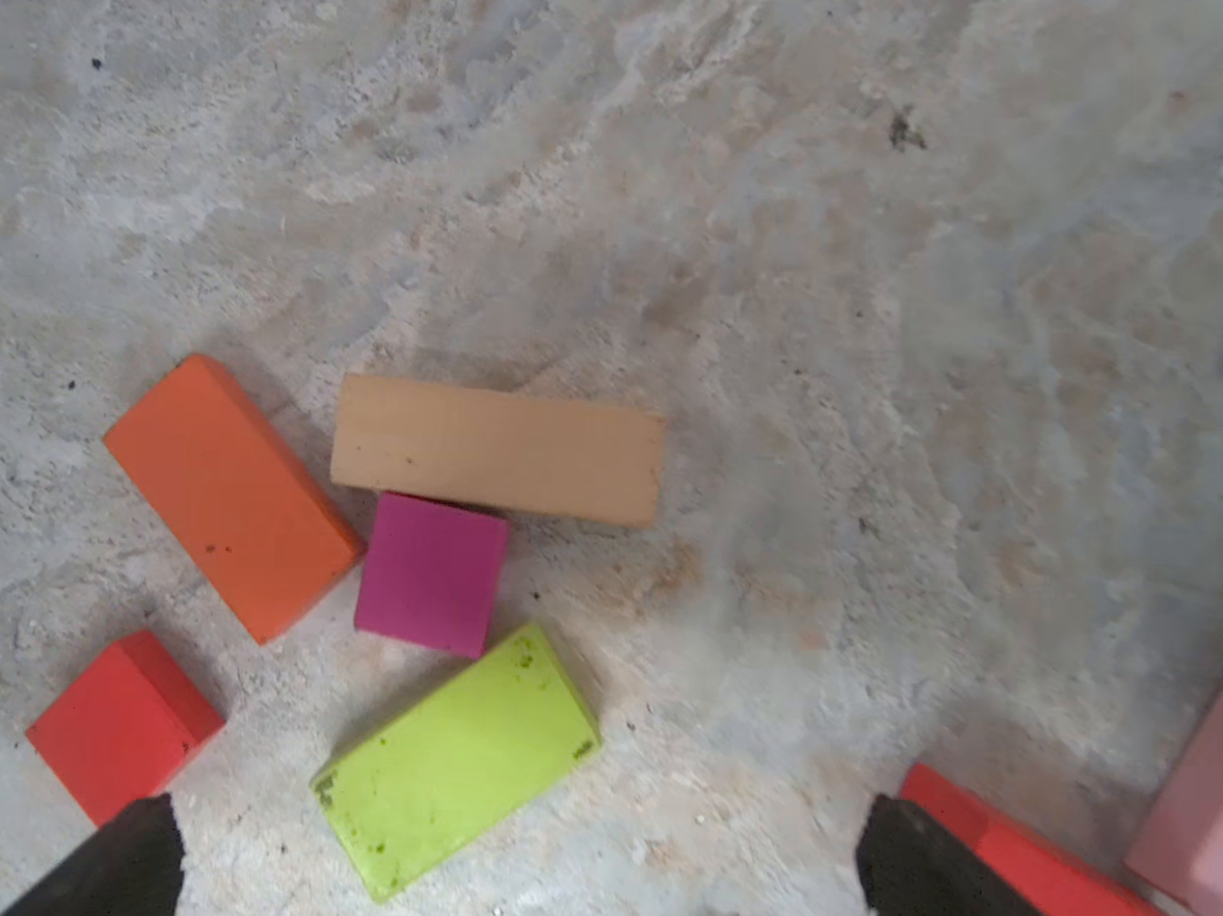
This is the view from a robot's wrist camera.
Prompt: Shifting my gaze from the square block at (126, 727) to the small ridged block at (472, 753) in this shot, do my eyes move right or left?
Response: right

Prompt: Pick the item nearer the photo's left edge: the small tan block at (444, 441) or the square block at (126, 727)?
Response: the square block

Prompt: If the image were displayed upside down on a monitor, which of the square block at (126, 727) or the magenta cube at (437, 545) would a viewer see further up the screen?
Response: the square block

